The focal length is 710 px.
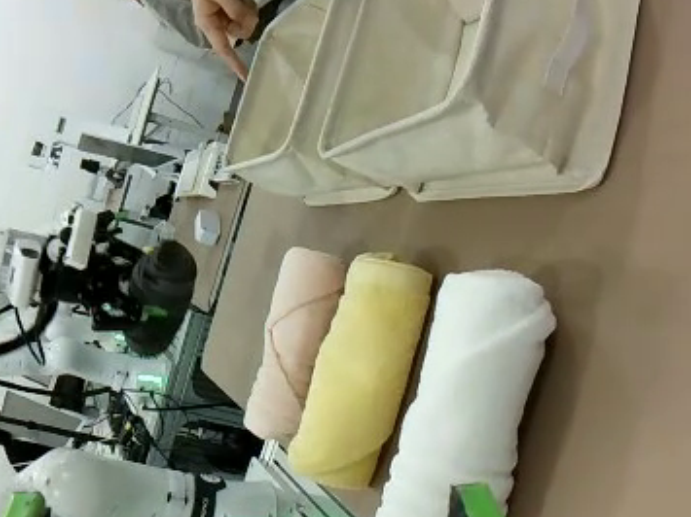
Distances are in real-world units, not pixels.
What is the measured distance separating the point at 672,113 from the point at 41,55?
4633 mm

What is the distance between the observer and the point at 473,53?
437 millimetres

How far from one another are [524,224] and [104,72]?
447.3 centimetres

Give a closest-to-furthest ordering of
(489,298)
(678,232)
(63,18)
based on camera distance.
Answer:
(678,232), (489,298), (63,18)

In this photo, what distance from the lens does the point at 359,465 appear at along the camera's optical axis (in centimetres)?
61.8

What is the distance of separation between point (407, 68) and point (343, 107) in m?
0.09

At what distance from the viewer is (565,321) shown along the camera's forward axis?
19.14 inches

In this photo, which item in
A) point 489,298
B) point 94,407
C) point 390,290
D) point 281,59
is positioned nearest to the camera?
point 489,298

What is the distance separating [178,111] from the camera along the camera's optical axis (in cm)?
465.0

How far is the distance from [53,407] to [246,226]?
1856mm

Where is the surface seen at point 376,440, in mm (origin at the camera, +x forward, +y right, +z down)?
(618, 30, 162)

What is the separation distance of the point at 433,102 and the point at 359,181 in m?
0.12

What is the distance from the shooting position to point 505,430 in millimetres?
446

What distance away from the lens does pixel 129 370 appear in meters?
2.15

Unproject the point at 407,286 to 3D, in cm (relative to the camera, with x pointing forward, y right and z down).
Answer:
(62.3, 5.5, 2.4)

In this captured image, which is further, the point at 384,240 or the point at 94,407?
the point at 94,407

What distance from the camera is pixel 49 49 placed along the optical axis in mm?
4316

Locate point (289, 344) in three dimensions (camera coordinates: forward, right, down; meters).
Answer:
(0.770, -0.061, 0.095)

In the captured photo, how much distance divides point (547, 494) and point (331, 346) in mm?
256

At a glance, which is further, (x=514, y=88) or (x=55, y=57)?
(x=55, y=57)

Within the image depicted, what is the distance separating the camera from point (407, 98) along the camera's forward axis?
0.72 metres

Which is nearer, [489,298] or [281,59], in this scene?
[489,298]

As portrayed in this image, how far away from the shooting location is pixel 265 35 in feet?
3.14
